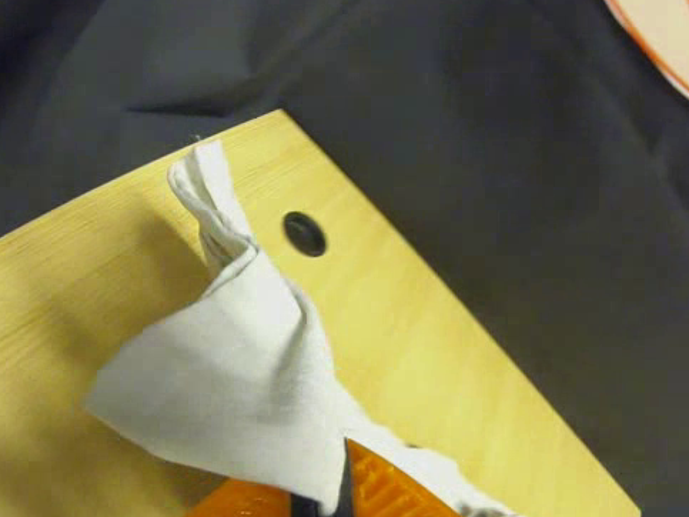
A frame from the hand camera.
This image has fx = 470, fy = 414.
Q1. How far from the camera would you say the spot at x=183, y=56 is, in cm? Round it.
A1. Roughly 41 centimetres.

Q2. How far from the camera would you say the spot at x=194, y=94 is, in cm? Round it.
A2. Roughly 45 centimetres.

Q3. How far from the camera would you say the spot at x=187, y=444 is, in cm? Round it.
A3. Roughly 12 centimetres.

Q4. How far from the camera would you say the spot at x=76, y=339 is, in cm? Round it.
A4. Roughly 26 centimetres.

